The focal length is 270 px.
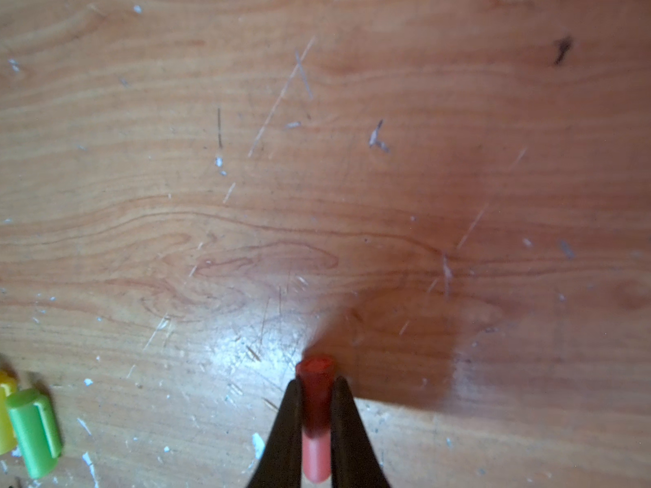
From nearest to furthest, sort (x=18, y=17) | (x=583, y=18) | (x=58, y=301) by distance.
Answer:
(x=583, y=18)
(x=18, y=17)
(x=58, y=301)

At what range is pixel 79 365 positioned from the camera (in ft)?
0.415

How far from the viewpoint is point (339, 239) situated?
3.47 inches

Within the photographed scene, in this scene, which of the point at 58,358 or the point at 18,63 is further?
the point at 58,358

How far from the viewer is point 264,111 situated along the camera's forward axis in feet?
0.275

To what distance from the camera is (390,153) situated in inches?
3.14

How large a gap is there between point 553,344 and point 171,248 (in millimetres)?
129

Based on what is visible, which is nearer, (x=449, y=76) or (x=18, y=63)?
(x=449, y=76)

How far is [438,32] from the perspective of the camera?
0.071m

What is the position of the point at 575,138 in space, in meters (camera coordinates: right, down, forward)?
(0.063, -0.025, 0.071)

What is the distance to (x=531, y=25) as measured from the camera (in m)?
0.067

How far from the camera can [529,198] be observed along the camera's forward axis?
0.076 metres

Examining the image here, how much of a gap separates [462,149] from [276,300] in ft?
0.241

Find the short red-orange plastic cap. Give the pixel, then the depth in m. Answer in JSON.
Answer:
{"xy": [316, 405], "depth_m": 0.092}

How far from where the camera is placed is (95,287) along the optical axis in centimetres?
11.4

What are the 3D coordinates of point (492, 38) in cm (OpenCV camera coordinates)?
(4.2, -4.9, 6.9)

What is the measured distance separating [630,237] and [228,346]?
0.128 metres

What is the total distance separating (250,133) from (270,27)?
0.029m
